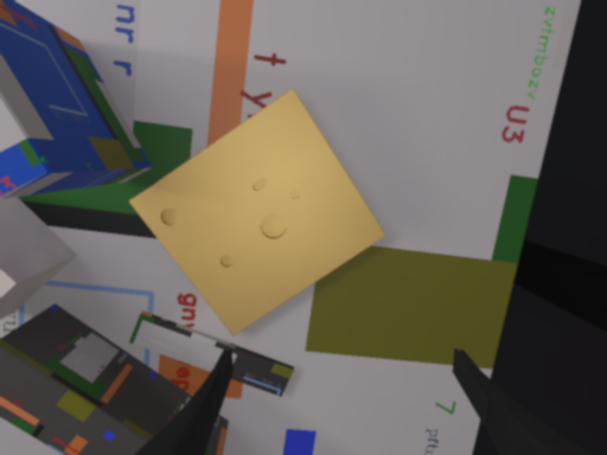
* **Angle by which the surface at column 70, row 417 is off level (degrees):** 0
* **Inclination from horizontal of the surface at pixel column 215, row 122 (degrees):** 0
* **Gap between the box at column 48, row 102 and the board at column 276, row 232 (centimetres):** 1
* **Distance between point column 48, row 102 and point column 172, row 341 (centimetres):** 17
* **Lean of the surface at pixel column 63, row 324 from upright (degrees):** 0
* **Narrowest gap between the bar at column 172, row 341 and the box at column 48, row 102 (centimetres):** 9
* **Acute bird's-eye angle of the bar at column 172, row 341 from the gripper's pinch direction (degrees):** 25
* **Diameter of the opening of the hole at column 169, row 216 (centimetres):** 1
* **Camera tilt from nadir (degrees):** 11
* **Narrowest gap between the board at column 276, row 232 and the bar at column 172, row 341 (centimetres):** 1
